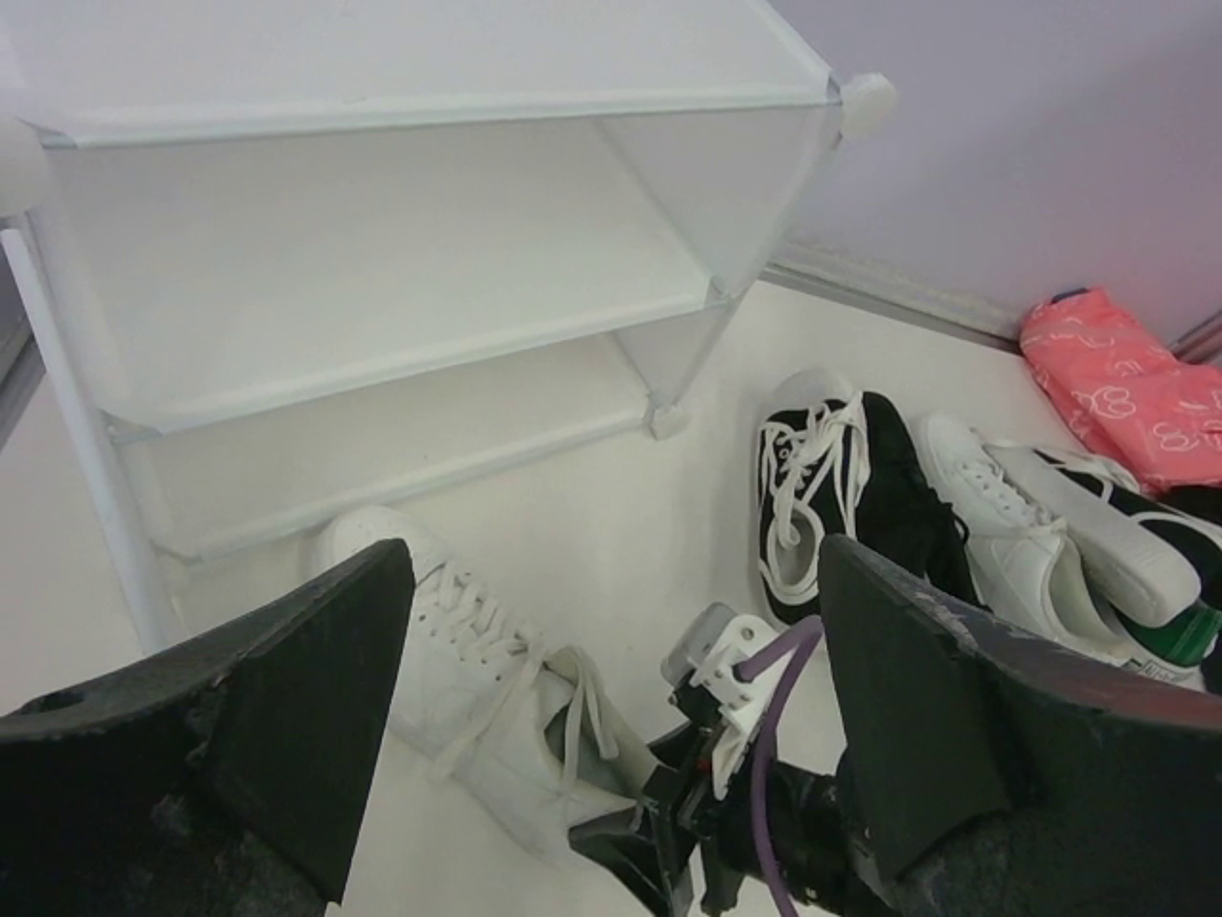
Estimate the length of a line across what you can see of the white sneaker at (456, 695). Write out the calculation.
Actual span ≈ 10.1 cm
Edges: (415, 748), (517, 618)
Span in the image = √((517 - 415)² + (748 - 618)²) = 165 px
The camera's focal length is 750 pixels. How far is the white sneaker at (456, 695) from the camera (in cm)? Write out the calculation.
Depth = focal length · actual span / span in the image = 750 · 10.1 / 165 = 45.9 cm
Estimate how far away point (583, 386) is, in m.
0.649
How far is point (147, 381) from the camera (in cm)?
37.1
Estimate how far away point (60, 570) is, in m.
0.452
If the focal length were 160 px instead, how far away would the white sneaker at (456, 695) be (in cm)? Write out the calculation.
Depth = focal length · actual span / span in the image = 160 · 10.1 / 165 = 9.8 cm
